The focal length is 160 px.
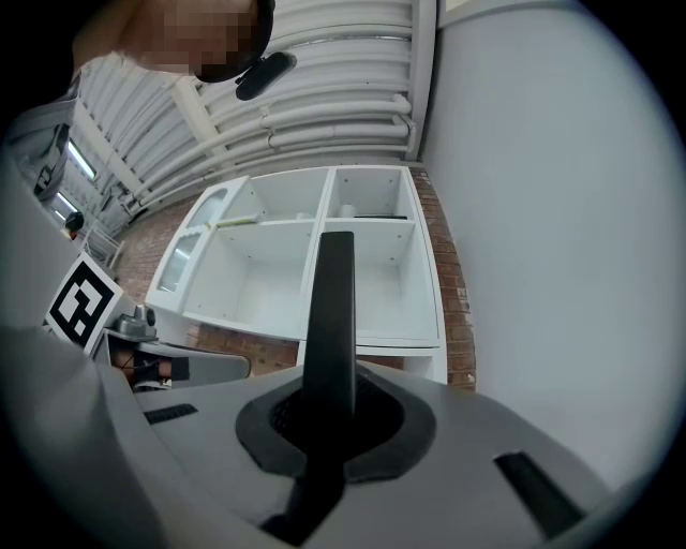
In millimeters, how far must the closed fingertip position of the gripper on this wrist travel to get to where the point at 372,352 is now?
214

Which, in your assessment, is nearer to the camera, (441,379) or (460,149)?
(441,379)

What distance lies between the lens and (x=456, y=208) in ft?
2.367

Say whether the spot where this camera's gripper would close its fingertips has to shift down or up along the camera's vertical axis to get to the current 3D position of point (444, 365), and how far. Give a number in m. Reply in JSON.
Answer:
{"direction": "down", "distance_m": 0.117}

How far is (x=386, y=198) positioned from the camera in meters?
0.680

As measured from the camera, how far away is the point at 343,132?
34.56 inches

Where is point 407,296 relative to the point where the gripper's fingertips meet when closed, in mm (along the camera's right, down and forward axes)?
(208, 6, 382)

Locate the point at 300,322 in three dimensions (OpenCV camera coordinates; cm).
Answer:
(-9.0, 9.3, 32.4)

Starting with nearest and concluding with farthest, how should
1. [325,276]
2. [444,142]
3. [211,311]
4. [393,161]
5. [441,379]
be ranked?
1. [325,276]
2. [441,379]
3. [211,311]
4. [444,142]
5. [393,161]

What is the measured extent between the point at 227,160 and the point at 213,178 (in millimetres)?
337

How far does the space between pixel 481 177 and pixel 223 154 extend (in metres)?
1.805

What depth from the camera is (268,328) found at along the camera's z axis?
0.324 metres

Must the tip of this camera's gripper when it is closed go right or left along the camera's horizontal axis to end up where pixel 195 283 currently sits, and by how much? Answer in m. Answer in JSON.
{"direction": "left", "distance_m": 0.472}

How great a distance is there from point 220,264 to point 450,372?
3.184ft

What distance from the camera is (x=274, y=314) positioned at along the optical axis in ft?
1.937

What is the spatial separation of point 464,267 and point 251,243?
93.5cm

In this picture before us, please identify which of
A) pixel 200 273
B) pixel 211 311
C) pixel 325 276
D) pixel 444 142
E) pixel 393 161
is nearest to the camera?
pixel 325 276

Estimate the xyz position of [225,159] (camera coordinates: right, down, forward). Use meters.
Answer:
(-1.016, -1.019, 1.021)

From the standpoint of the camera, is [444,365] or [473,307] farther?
[473,307]

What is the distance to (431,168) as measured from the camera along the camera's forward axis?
966 millimetres

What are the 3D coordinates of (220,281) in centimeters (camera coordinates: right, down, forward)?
(-46.5, 1.4, 52.4)

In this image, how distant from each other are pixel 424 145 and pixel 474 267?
1113mm

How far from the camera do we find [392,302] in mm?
569

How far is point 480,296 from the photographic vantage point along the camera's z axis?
0.539 meters

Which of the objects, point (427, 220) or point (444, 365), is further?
point (427, 220)

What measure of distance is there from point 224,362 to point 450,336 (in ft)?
2.374

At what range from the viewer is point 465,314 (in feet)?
1.954
